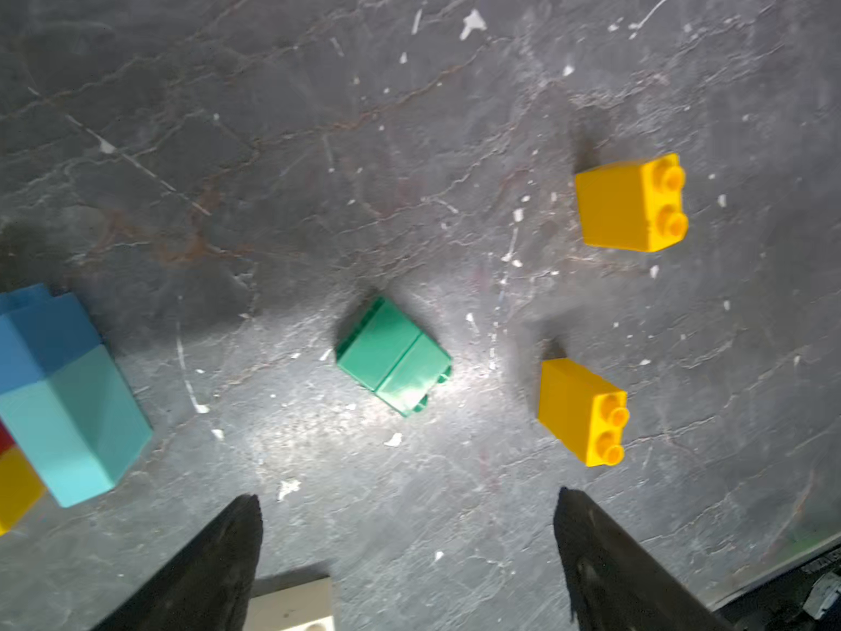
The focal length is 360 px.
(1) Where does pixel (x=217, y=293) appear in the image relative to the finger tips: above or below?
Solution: Above.
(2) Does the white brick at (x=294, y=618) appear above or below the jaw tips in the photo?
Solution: Below.
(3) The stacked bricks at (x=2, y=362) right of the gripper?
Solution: No.
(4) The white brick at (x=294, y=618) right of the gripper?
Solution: No.
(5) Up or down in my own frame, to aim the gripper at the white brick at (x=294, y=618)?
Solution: Down.
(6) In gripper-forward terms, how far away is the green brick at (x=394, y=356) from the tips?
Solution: 6.1 cm.
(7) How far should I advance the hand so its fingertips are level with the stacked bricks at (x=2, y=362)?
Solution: 2.2 cm.
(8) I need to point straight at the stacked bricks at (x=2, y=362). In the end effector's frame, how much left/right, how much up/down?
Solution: Left by 11.3 cm and up by 3.1 cm.
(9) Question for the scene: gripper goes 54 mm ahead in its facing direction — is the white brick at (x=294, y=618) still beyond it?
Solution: No.
